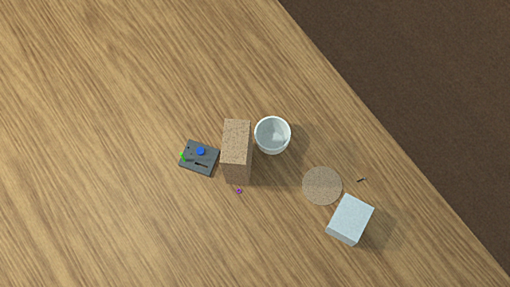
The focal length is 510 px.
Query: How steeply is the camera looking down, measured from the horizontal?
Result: 72 deg.
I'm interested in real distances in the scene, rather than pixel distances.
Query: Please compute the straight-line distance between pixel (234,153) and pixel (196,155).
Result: 0.194 m.
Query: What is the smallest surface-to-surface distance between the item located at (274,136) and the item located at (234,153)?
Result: 0.006 m.
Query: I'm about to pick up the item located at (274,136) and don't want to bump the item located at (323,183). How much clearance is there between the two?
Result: 0.075 m.
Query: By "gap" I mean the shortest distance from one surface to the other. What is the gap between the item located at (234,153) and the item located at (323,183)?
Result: 0.121 m.
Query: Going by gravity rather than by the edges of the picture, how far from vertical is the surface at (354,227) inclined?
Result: 90 deg.
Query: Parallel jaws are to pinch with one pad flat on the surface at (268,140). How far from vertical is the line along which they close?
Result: 0 deg.
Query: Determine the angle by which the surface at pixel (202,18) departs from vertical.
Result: 90 deg.
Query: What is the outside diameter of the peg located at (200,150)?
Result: 0.019 m.
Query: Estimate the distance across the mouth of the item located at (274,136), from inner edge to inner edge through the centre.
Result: 0.075 m.
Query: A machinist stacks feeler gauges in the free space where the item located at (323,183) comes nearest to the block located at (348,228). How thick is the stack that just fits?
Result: 0.007 m.
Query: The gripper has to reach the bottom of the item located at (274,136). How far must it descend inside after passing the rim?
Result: 0.064 m.
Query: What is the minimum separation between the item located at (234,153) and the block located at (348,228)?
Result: 0.200 m.
